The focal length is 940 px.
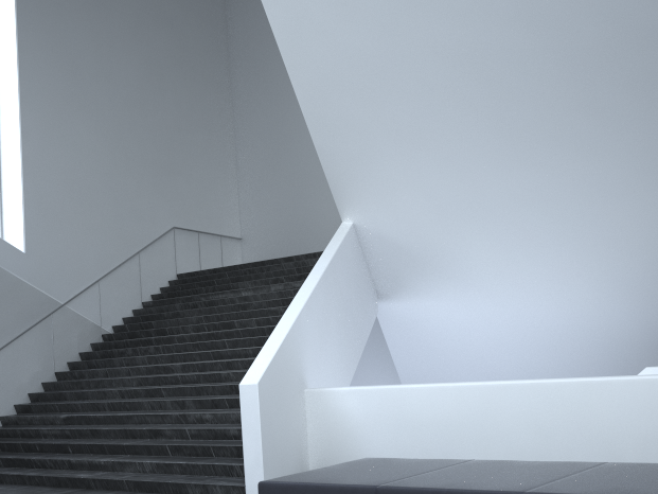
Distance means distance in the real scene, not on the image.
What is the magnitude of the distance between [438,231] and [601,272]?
8.63 ft

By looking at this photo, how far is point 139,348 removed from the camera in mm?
16949

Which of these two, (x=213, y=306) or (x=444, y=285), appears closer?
(x=444, y=285)

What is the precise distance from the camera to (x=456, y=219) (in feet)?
47.6

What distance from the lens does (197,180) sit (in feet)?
75.8

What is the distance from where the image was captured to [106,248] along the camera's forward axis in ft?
63.2

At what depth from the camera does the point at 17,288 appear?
54.6ft

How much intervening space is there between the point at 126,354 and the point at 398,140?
6.91 m

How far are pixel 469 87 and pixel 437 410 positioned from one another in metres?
4.13

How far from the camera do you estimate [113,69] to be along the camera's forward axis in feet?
66.4

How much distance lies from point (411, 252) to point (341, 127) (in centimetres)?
287

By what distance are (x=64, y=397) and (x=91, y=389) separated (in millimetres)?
477

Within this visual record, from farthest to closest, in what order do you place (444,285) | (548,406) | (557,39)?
(444,285) > (557,39) > (548,406)

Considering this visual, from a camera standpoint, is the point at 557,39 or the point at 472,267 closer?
the point at 557,39

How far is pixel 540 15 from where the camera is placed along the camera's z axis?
34.6 feet

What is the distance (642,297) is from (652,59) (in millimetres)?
4476

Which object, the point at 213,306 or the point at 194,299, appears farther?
the point at 194,299

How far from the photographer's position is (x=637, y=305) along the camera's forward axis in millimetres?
13885

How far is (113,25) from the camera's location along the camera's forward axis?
20417mm

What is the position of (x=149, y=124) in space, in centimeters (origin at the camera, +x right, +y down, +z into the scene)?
(-409, -279, 2134)

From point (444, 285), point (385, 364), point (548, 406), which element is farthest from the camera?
point (385, 364)

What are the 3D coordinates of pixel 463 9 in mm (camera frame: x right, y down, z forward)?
(1574, -2787, 11054)

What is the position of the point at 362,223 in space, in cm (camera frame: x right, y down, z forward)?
(57, -40, 1595)
